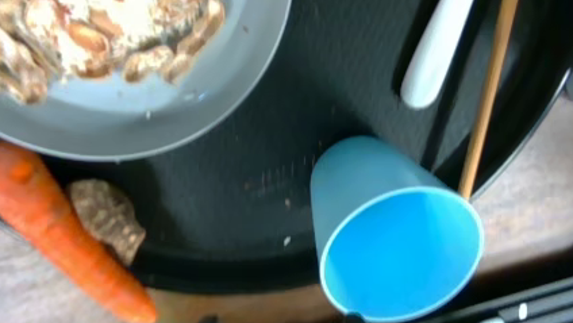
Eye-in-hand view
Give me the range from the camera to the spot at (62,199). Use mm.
228 mm.

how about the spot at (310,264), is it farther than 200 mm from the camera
Yes.

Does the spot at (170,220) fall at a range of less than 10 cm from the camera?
No.

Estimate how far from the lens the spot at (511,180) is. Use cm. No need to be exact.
30 cm.

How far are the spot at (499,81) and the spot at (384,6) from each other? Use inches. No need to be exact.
3 in.

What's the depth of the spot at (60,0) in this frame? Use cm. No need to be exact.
19 cm.

